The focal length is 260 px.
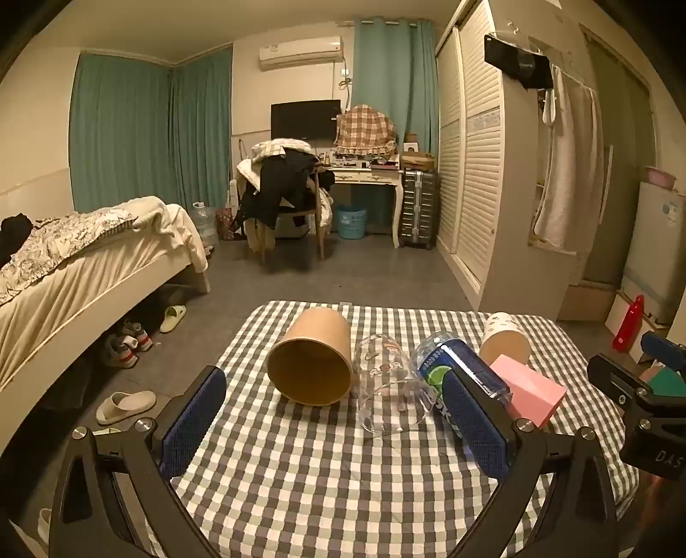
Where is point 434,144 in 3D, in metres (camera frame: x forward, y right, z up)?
(2.217, 1.023, 1.502)

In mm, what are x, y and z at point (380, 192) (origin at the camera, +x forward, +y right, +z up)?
(2465, 462, 1007)

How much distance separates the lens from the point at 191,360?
3.460 ft

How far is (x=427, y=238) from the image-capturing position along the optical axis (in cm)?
229.7

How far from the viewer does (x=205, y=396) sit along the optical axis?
0.086 metres

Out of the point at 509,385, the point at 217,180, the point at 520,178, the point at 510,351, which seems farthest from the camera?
the point at 217,180

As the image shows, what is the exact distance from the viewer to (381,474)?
0.196m

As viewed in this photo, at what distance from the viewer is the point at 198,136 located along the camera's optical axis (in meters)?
2.597

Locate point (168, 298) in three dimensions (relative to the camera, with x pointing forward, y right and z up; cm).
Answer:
(151.1, -109.5, -3.3)

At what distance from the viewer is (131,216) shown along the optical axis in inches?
34.80

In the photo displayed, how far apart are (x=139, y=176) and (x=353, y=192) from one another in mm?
2503

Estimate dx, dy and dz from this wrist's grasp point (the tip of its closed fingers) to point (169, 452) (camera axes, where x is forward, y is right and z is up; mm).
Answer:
(-73, -49, -13)

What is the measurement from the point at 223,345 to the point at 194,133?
2989 mm

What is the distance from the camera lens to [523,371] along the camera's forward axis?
22.7 cm

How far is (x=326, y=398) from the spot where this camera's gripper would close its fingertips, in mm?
162

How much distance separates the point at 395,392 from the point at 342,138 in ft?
8.279

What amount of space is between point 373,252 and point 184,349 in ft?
5.577

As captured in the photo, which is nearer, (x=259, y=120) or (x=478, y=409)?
(x=478, y=409)

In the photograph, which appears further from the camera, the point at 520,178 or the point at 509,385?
the point at 520,178

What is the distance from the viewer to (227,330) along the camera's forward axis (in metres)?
1.272

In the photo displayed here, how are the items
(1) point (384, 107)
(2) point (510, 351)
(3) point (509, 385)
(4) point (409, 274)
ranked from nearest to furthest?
(3) point (509, 385), (2) point (510, 351), (4) point (409, 274), (1) point (384, 107)

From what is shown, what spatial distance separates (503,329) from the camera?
0.283 meters

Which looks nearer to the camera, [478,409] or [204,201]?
[478,409]

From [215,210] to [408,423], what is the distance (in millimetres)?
2972

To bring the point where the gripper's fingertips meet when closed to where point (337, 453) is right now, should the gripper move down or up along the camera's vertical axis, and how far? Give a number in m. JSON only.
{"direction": "down", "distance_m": 0.117}

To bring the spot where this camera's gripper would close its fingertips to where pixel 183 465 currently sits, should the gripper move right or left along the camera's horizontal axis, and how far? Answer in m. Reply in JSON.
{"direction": "left", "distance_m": 0.049}

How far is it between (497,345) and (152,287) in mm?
1385
